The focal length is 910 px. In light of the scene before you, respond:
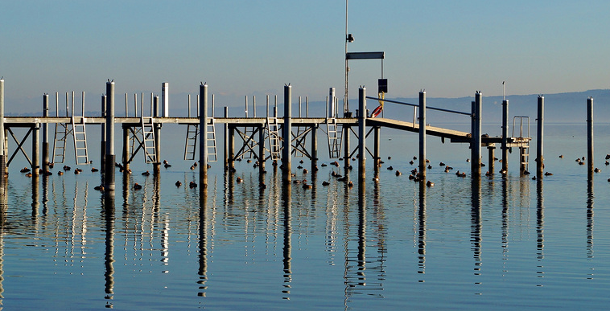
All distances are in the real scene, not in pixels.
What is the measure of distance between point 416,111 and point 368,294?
4327 centimetres

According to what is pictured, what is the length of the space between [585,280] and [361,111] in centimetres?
3107

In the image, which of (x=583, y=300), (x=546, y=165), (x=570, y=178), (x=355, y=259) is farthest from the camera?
(x=546, y=165)

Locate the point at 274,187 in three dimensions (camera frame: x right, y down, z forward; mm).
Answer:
(-1579, 1682, 47391)

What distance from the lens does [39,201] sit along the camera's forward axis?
128 feet

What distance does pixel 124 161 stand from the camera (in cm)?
5566

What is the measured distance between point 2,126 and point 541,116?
1386 inches

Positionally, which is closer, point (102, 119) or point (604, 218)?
point (604, 218)

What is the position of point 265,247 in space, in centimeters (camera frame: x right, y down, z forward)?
(-117, 268, 2652)

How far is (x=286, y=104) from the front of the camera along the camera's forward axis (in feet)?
149

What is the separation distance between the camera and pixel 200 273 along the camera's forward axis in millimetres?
21954

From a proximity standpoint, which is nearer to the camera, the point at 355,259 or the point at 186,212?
the point at 355,259

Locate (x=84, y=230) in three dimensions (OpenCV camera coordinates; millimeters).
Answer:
(-7211, 2454, 29470)

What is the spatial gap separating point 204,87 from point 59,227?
13750 mm

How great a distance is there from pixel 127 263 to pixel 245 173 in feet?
119

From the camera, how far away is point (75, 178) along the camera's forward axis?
53298 millimetres

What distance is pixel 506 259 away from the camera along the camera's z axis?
24.5m

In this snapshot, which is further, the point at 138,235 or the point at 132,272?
the point at 138,235

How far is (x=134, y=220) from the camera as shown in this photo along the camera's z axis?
3227cm

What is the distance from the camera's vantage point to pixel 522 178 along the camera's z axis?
2207 inches

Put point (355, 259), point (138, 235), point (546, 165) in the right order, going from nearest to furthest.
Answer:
1. point (355, 259)
2. point (138, 235)
3. point (546, 165)

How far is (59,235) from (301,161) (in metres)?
46.5

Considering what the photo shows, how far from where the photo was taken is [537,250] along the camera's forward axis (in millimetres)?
26318
